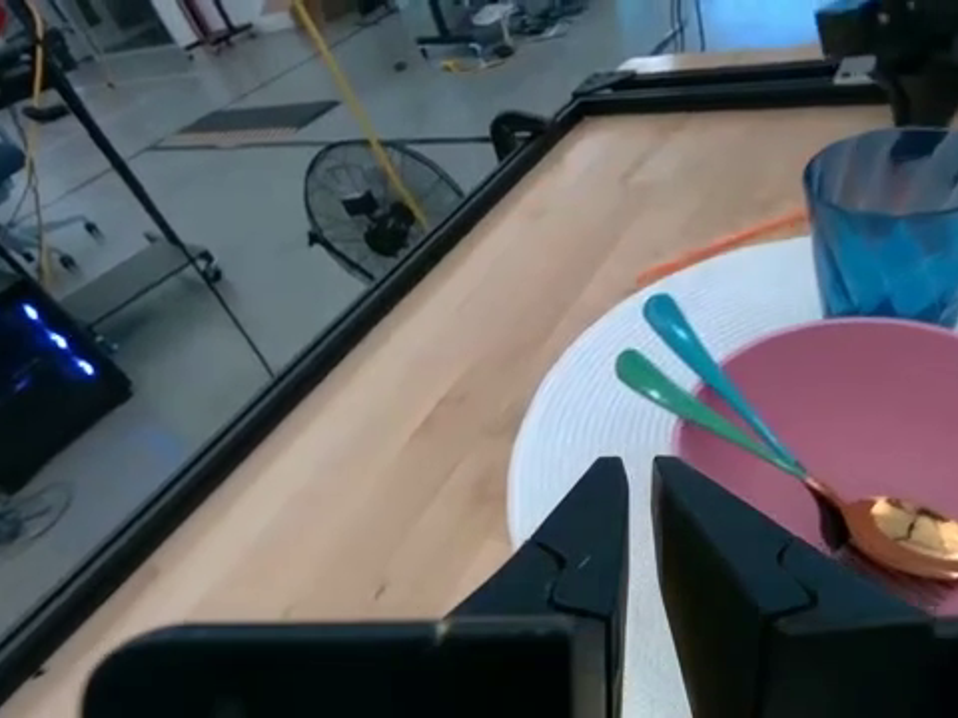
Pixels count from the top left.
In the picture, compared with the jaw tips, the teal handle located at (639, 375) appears higher.
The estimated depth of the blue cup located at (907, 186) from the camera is 33 cm.
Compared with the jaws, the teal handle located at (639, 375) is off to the right.
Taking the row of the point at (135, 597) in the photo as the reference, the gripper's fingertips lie above it.
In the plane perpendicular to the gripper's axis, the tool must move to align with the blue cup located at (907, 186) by 16 cm right and 3 cm up.
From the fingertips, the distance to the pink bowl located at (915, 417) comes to 23 cm.
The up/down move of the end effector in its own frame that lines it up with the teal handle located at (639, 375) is 4 cm down.
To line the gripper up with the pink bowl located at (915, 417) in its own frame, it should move 14 cm right and 6 cm down.
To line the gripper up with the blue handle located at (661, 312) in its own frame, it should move 3 cm right and 2 cm down.
